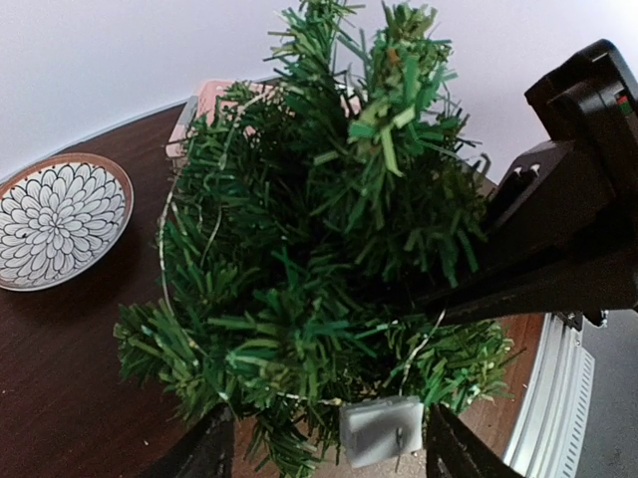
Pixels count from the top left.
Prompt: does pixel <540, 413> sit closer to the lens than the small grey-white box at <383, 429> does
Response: no

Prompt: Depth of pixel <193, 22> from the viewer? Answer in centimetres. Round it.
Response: 46 centimetres

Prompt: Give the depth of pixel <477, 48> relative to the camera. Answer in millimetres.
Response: 576 millimetres

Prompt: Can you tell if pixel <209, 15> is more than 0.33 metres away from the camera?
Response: yes

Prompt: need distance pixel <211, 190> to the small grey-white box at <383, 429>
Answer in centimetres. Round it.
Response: 12 centimetres

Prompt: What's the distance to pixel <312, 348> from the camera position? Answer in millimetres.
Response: 90 millimetres

